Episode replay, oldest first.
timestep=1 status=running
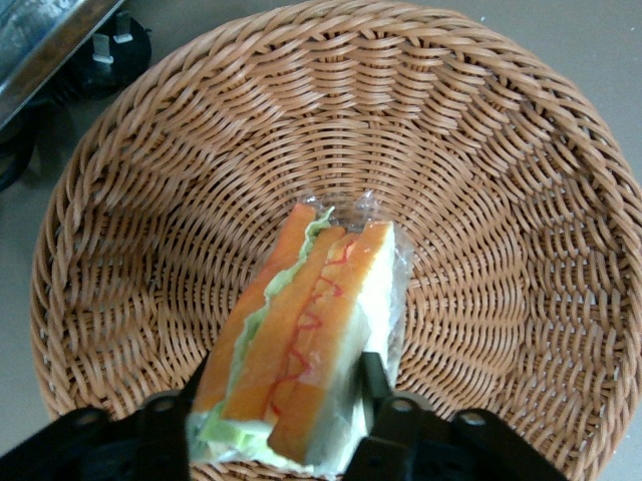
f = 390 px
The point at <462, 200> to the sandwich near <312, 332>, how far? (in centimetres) 13 cm
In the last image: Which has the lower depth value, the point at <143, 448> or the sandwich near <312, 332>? The point at <143, 448>
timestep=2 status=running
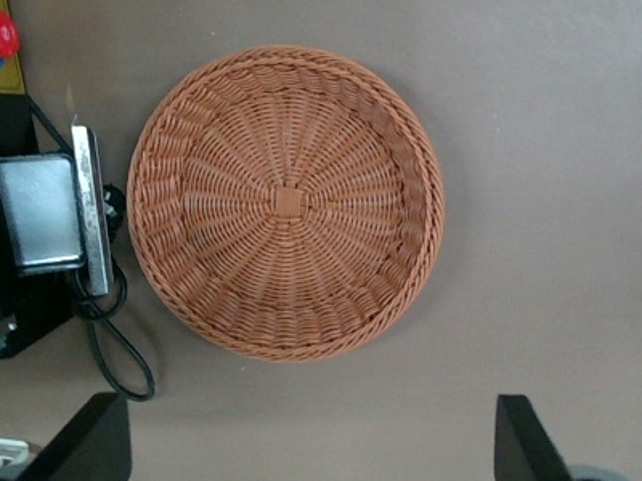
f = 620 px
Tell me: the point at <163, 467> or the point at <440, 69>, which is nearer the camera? The point at <440, 69>
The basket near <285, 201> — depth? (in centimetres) 61 cm
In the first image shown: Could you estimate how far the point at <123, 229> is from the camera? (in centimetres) 19 cm
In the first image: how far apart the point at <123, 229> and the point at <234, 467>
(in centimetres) 15 cm
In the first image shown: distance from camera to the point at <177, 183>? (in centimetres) 20 cm
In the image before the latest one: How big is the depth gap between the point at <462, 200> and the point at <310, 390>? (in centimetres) 9 cm
